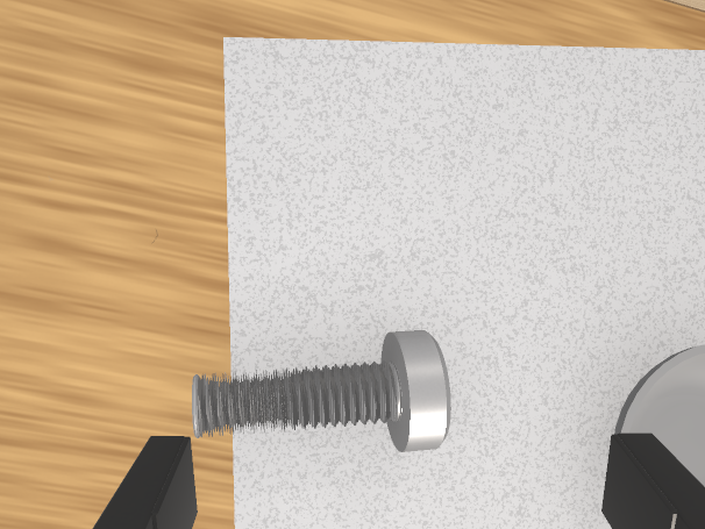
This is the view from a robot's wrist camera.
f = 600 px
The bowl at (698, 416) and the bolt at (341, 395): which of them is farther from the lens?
bowl
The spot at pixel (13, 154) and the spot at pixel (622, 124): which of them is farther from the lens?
spot at pixel (622, 124)
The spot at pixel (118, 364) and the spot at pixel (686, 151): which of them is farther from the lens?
spot at pixel (686, 151)
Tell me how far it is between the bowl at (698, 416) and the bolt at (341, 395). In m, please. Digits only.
0.143
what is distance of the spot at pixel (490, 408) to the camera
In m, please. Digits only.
0.222
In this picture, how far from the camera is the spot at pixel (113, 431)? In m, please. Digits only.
0.199
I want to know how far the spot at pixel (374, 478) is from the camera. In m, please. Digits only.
0.215
